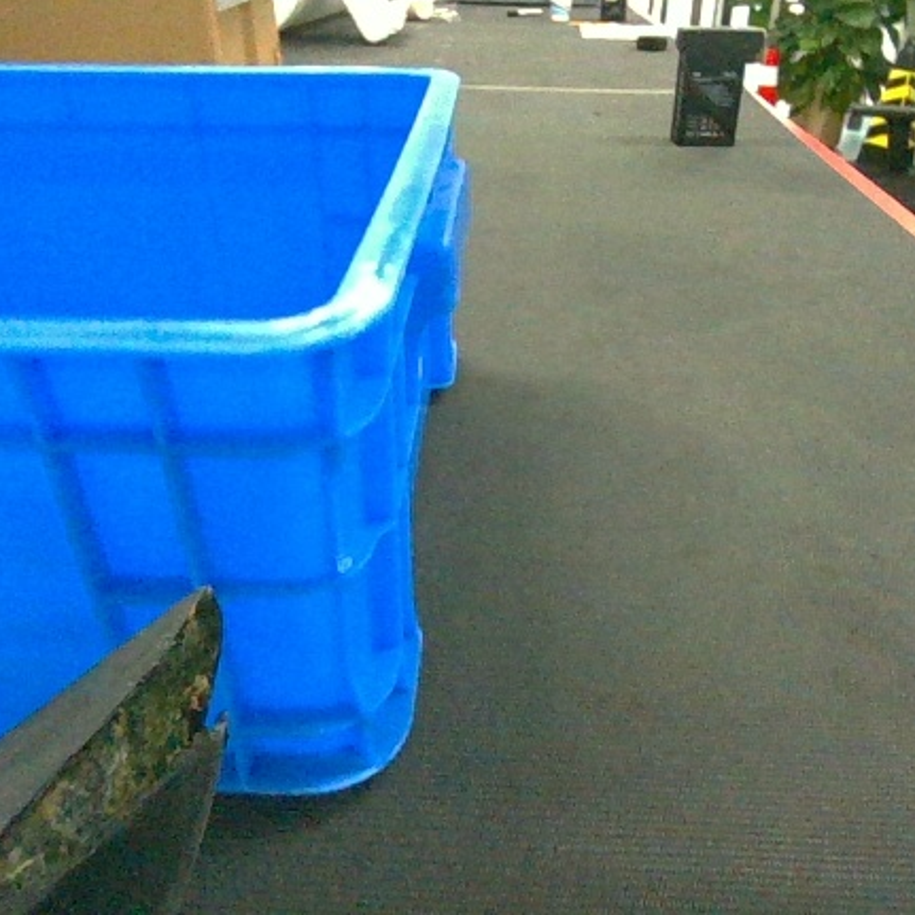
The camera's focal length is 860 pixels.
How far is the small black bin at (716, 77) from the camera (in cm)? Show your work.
Physical size ≈ 13.2 cm
Edge pixels: (712, 145), (720, 29)
Apparent size = √((720 - 712)² + (145 - 29)²) = 116 px
Distance = focal length · physical size / apparent size = 860 · 13.2 / 116 = 97.9 cm
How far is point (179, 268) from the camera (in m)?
0.504
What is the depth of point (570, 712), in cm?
30.5
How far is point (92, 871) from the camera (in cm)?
7.1
